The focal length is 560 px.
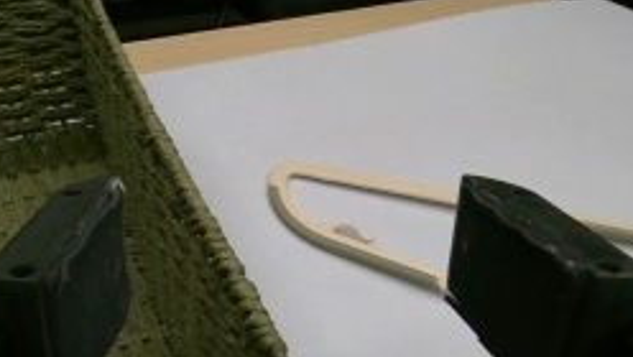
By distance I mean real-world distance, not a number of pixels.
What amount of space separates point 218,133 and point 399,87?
16.9cm

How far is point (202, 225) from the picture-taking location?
0.16 m

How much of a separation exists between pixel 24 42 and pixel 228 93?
161mm

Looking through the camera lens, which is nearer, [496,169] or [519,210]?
[519,210]

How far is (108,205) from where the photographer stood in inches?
3.63

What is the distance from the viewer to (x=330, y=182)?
1.232 feet

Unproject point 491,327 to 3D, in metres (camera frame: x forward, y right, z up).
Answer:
(0.096, 0.029, -0.026)

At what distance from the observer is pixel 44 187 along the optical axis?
33.2 centimetres

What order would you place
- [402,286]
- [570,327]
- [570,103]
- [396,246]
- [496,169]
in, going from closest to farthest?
[570,327], [402,286], [396,246], [496,169], [570,103]

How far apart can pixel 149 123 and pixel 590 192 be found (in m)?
0.32

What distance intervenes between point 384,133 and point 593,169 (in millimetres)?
151

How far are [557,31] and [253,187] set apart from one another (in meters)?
0.41

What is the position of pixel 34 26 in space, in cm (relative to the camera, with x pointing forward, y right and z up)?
(32.7, -17.2, 9.3)

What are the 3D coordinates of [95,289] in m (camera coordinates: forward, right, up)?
(0.083, -0.035, -0.017)

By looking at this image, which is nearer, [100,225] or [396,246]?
[100,225]

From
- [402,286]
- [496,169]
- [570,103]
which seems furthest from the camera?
[570,103]

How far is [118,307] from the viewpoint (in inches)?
3.73

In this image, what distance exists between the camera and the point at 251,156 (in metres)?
0.39

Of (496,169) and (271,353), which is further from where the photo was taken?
(496,169)

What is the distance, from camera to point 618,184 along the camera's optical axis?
41.3 cm

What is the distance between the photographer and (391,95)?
474 millimetres

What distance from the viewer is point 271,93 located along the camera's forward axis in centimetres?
45.5

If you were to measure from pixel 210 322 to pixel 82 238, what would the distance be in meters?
0.10
